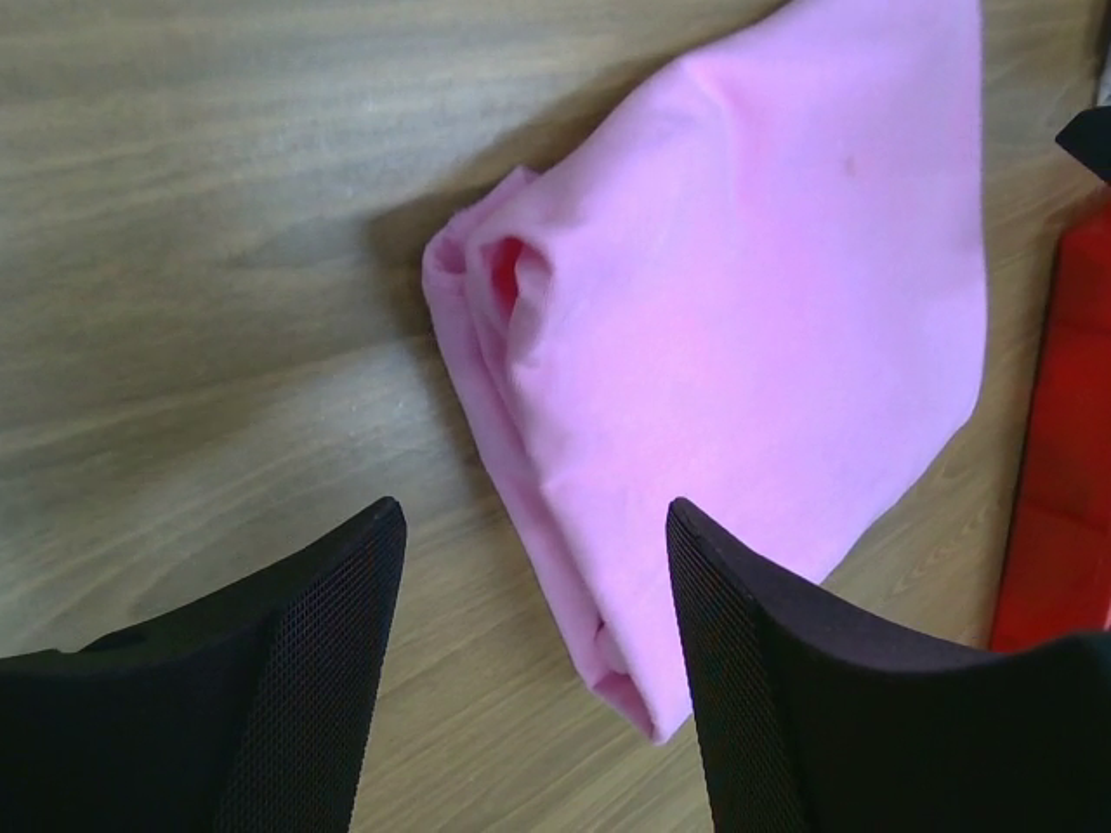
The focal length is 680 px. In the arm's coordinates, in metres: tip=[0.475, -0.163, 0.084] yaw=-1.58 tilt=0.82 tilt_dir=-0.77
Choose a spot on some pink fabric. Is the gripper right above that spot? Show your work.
Pink fabric: pixel (723, 311)
Where the gripper would land: (409, 435)
Error right in the picture ≈ 0.101 m
Error up in the picture ≈ 0.030 m
Picture right, in the arm's axes = (cos(yaw), sin(yaw)) = (cos(-1.58), sin(-1.58)) = (-0.009, -1.000)
Picture up, in the arm's axes = (-sin(yaw), cos(yaw)) = (1.000, -0.009)
Move = error right · picture right + error up · picture up = 0.101 · (-0.009, -1.000) + 0.030 · (1.000, -0.009) = (0.029, -0.101) m
Target = tip + move = (0.475, -0.163) + (0.029, -0.101) = (0.504, -0.264) m
Length of the move = √(0.029² + (-0.101)²) = 0.105 m
Lined up (within 0.02 m)? 0.105 ≥ 0.02, so no
